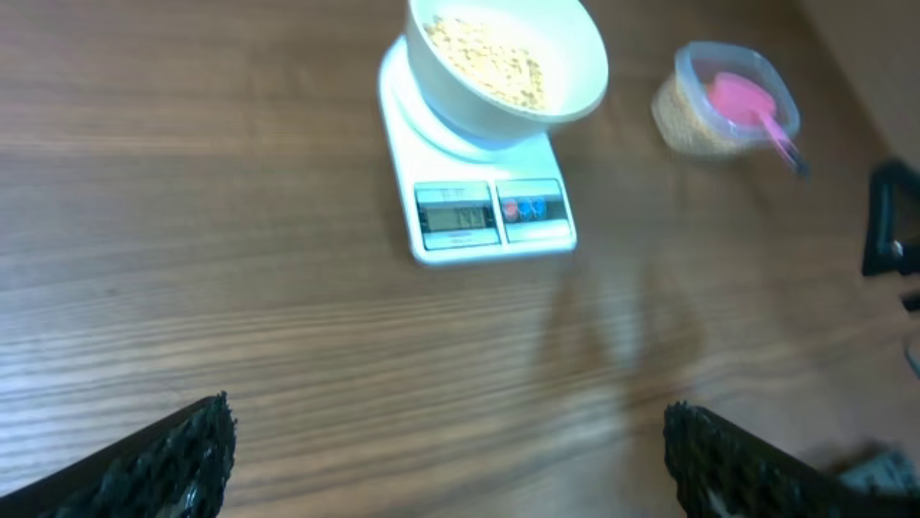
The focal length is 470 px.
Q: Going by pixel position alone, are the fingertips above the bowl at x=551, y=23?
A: No.
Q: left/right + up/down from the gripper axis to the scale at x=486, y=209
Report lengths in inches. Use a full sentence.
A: To center the scale at x=486, y=209 on the tool axis, the gripper moves 0.8 in to the right and 2.2 in down.
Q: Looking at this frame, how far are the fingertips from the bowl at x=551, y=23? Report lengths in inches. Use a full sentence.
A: The gap between the jaw tips and the bowl at x=551, y=23 is about 15.8 in.
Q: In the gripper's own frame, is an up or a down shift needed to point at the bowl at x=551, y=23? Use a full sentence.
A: In the tool frame, pointing straight at the bowl at x=551, y=23 requires the gripper to move up.
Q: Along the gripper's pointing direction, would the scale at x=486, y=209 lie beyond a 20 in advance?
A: No
